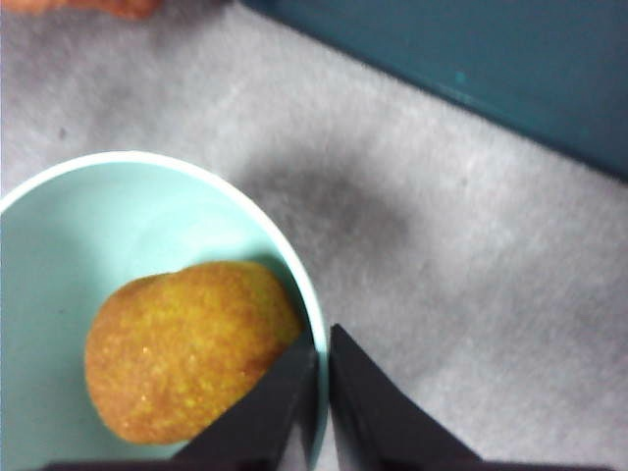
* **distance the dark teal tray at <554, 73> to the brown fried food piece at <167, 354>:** 16.6 centimetres
